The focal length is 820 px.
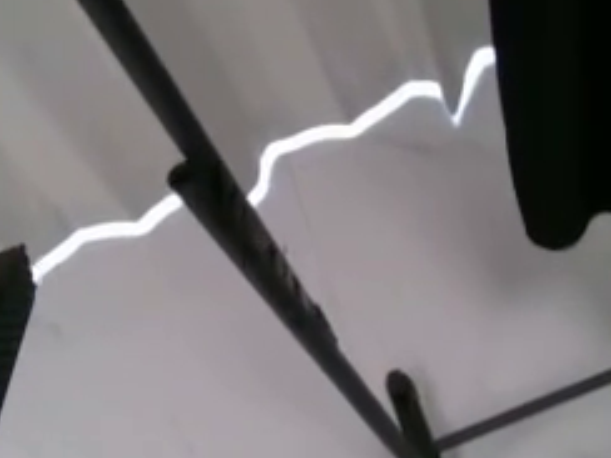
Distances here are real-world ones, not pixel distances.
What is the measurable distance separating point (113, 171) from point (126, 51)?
3.489 ft

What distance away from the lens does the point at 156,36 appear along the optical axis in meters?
1.30

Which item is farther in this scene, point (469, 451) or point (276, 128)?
point (276, 128)

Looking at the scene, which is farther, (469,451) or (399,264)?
(399,264)

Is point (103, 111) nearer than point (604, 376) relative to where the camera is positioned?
No

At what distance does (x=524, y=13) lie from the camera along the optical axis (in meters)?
0.61

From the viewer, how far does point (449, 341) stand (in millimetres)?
1234

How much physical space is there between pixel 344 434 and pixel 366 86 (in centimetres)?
64.5

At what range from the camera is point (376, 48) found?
1451 mm

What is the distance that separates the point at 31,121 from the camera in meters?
1.38

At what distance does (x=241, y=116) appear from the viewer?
4.877 ft

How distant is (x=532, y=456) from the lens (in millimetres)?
1091

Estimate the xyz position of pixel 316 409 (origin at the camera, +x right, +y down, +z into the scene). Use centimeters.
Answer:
(1.8, 28.0, 124.2)

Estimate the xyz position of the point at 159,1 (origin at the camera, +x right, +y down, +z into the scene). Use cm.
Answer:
(-22.5, -34.8, 127.1)

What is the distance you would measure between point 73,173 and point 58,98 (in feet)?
0.59

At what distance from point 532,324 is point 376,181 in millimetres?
391

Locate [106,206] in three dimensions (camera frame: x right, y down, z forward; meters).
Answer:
(-0.385, -0.042, 1.570)

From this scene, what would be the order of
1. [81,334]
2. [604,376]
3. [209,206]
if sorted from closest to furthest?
[209,206]
[604,376]
[81,334]

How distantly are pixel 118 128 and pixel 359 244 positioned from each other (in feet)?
1.52

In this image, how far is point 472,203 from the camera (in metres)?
1.36

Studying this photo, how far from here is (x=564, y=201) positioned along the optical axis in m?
0.75

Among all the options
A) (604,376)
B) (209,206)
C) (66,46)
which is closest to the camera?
(209,206)

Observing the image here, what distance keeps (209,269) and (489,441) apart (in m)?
0.59
